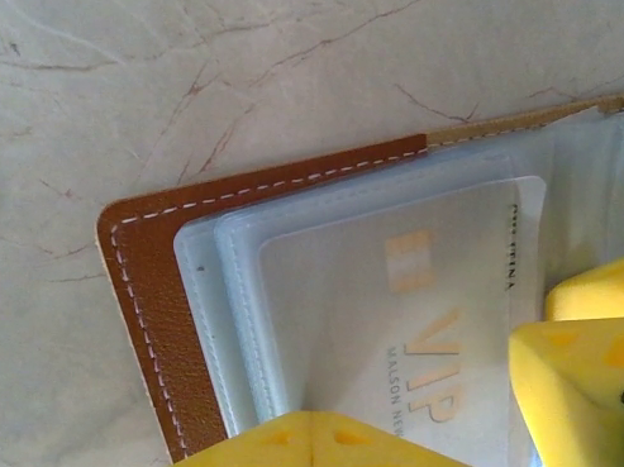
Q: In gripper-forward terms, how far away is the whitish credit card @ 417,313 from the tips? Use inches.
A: 0.4 in
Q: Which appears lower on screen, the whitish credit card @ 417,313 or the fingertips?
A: the fingertips
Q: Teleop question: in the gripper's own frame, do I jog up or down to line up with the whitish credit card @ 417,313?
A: up
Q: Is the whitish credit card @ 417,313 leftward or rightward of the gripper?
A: right
